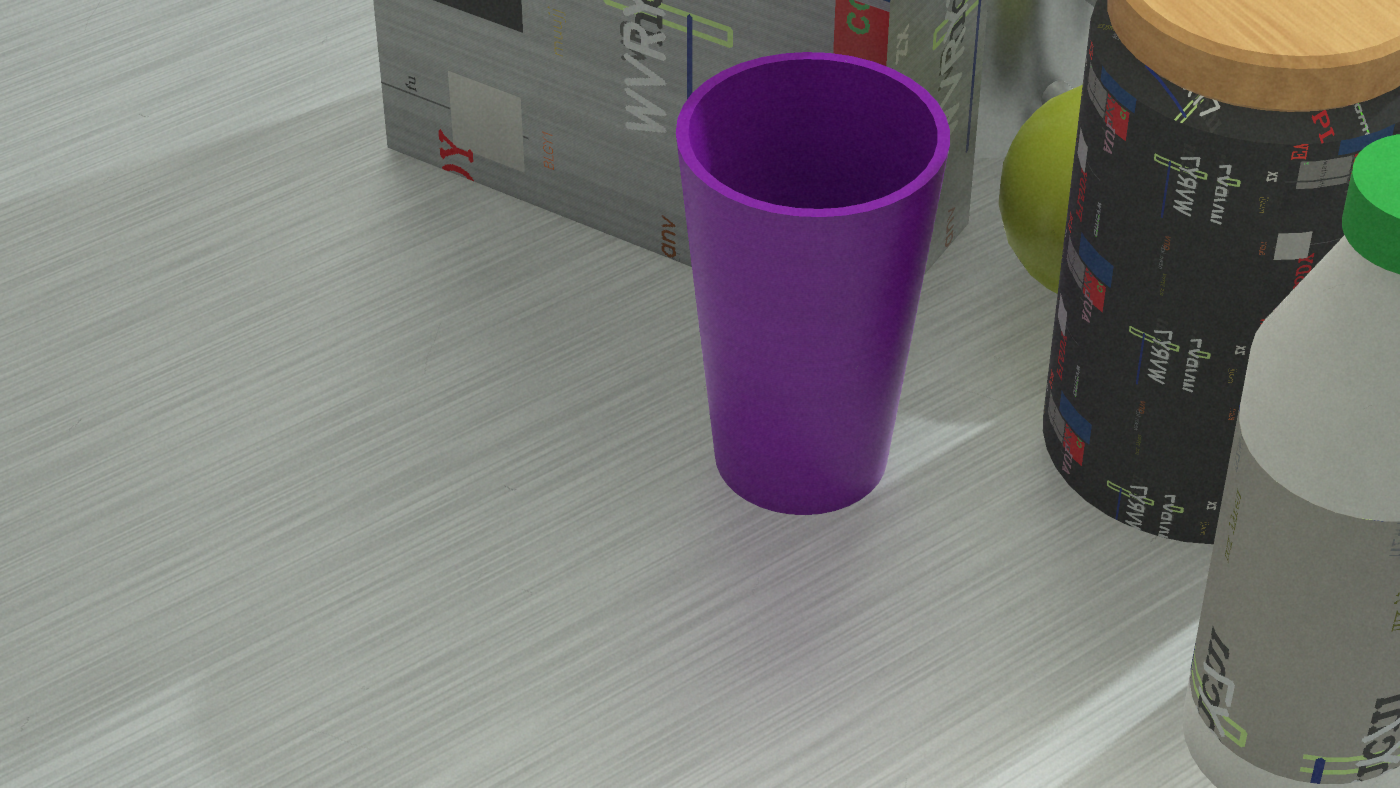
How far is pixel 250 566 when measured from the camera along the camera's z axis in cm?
67.6

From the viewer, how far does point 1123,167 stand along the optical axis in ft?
2.020

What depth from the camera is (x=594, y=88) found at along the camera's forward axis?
2.430ft

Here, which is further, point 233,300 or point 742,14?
point 233,300

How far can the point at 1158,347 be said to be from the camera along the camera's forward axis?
63.7cm

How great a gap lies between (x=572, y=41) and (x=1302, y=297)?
0.257 m

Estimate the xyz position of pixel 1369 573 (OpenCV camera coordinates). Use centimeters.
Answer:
(14.0, 3.8, 55.9)

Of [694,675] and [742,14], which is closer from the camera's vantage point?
[694,675]

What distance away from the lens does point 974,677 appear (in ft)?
2.128

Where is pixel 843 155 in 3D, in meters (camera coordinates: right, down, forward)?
(0.036, -0.060, 0.672)

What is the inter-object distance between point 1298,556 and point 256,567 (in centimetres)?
26.4

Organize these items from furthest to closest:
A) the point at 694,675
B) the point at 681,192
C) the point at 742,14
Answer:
the point at 681,192, the point at 742,14, the point at 694,675

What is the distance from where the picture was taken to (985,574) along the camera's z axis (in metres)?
0.674

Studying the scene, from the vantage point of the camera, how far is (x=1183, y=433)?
0.651 metres

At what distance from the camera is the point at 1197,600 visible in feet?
2.190

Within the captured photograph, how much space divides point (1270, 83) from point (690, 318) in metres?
0.213

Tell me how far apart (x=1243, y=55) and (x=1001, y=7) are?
19.1cm

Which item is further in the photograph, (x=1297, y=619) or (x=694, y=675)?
(x=694, y=675)

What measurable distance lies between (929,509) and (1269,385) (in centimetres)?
15.5

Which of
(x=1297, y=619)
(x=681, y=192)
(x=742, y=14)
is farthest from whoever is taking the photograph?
(x=681, y=192)

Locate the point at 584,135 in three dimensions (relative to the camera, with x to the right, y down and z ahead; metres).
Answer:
(-0.033, -0.073, 0.754)

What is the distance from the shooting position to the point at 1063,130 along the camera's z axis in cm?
72.0

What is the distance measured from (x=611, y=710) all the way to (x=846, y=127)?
156 mm
